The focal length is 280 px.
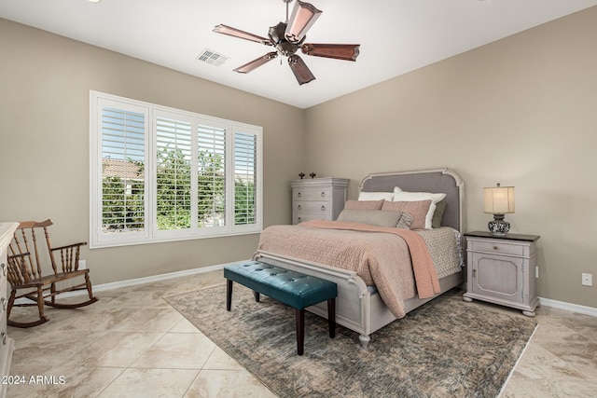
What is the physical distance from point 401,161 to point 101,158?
13.0ft

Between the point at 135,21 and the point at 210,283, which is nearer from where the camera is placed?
the point at 135,21

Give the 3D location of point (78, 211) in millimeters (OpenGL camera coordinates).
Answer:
(-2540, -140, -3293)

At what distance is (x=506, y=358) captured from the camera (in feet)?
6.41

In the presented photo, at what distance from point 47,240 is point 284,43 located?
305 centimetres

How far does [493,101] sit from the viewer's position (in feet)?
10.9

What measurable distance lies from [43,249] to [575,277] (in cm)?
550

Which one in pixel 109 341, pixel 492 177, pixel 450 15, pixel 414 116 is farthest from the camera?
pixel 414 116

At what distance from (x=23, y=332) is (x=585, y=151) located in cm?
530

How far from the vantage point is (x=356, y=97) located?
15.7 feet

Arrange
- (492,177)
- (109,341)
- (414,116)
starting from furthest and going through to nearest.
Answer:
(414,116)
(492,177)
(109,341)

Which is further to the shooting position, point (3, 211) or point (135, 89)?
point (135, 89)

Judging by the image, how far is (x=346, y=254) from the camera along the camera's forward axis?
2273 millimetres

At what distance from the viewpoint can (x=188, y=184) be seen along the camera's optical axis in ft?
13.5

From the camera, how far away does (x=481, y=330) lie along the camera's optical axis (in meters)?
2.38

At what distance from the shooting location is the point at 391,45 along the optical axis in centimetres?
336

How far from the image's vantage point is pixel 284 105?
5.38m

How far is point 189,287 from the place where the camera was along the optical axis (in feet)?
11.7

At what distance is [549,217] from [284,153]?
3.89 m

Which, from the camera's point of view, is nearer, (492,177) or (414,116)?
(492,177)

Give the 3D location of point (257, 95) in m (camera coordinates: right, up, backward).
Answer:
(-0.71, 1.81, -4.96)

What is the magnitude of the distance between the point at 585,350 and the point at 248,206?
13.6 ft

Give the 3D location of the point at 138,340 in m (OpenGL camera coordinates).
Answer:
(-1.26, -1.11, -2.24)
